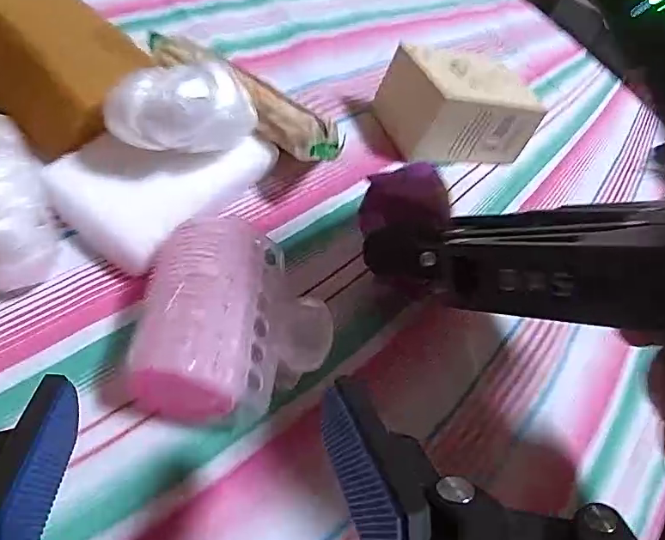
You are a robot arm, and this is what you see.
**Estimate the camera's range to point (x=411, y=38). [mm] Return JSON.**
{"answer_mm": 410}

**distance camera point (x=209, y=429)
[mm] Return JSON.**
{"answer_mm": 165}

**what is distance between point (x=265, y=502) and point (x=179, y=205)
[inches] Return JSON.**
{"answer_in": 4.5}

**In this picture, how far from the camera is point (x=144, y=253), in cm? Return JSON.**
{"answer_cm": 18.4}

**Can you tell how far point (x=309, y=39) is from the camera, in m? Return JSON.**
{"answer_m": 0.344}

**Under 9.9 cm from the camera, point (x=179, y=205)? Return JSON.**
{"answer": false}

